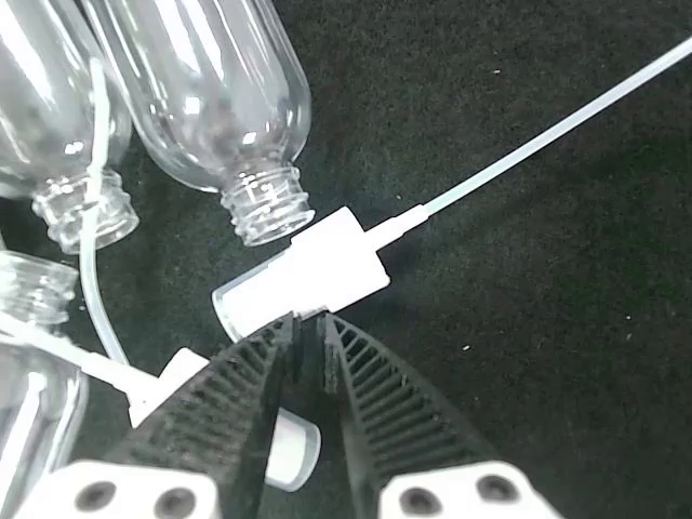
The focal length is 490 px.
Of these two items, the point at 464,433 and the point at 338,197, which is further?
the point at 338,197

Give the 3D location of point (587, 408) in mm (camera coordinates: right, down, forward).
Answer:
(80, 50, 158)

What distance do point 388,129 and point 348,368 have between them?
3.25 inches

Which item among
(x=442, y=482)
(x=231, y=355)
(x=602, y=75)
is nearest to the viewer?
(x=442, y=482)

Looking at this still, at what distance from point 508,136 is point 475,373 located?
77mm

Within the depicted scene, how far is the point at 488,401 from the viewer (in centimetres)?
15.9

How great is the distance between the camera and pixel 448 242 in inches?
6.25

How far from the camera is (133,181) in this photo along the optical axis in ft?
0.573

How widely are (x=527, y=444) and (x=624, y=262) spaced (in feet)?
0.219

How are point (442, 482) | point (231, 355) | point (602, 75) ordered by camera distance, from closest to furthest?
point (442, 482)
point (231, 355)
point (602, 75)

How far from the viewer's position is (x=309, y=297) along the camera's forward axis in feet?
0.486

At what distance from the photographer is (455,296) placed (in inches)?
6.28

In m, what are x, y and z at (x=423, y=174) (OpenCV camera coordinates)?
(0.027, -0.026, 0.159)

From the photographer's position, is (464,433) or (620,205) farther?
(620,205)

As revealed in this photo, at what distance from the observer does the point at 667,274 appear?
0.521 ft

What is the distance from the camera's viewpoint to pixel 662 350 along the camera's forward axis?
0.519 ft

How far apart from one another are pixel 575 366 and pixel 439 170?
3.02 inches

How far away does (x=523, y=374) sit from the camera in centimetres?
15.9

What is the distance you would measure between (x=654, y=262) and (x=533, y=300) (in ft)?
0.134

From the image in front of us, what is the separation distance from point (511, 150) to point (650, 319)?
70mm

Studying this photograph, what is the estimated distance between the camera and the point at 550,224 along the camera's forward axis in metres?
0.159

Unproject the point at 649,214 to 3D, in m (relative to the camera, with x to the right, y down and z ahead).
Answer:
(0.100, -0.013, 0.159)
